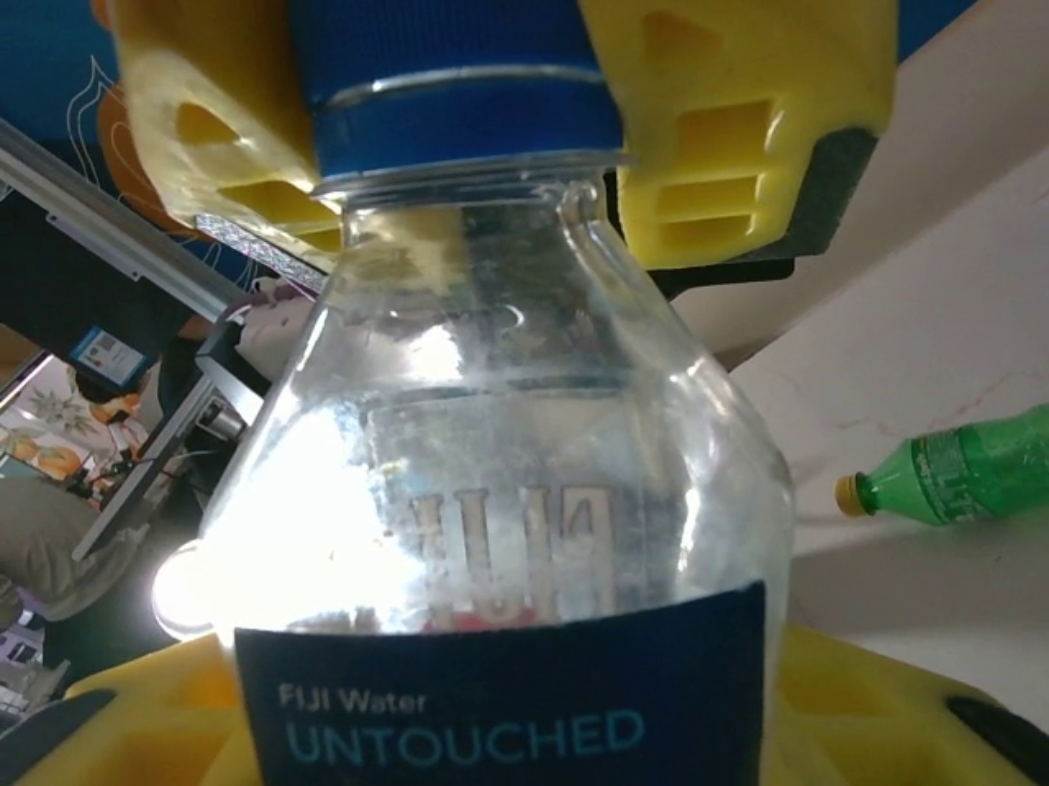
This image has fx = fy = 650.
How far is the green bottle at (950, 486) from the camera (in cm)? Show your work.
Physical span ≈ 5.7 cm
Edges: (937, 433), (959, 521)
Span in pixels = sqrt((959 - 937)^2 + (521 - 433)^2) = 91 px
Depth = focal length * physical span / span in pixels = 650 * 5.7 / 91 = 40.7 cm
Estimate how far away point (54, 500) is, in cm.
219.2
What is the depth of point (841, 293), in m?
0.645
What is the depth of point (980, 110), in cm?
60.0
